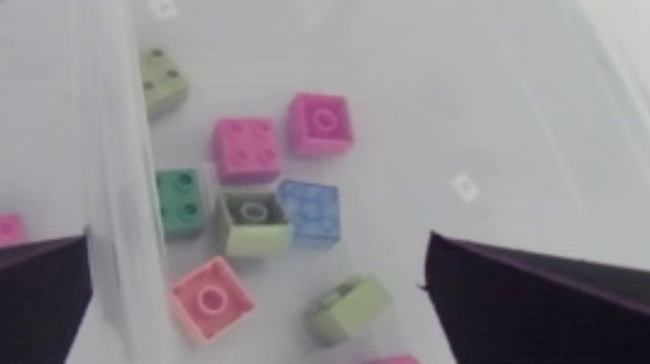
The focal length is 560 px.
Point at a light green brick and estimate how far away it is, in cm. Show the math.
Pixel: (353, 304)
Edge pixels: (315, 335), (378, 284)
Apparent size = sqrt((378 - 315)^2 + (335 - 284)^2) = 81 px
Actual size: about 4.2 cm
Distance = focal length * actual size / apparent size = 560 * 4.2 / 81 = 29.0 cm
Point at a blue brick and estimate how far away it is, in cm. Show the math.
Pixel: (309, 199)
Edge pixels: (310, 184), (310, 245)
Apparent size = 245 - 184 = 61 px
Actual size: about 3.3 cm
Distance = focal length * actual size / apparent size = 560 * 3.3 / 61 = 30.3 cm
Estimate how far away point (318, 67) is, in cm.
37.1
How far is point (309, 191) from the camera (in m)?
0.295
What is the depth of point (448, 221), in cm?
33.5
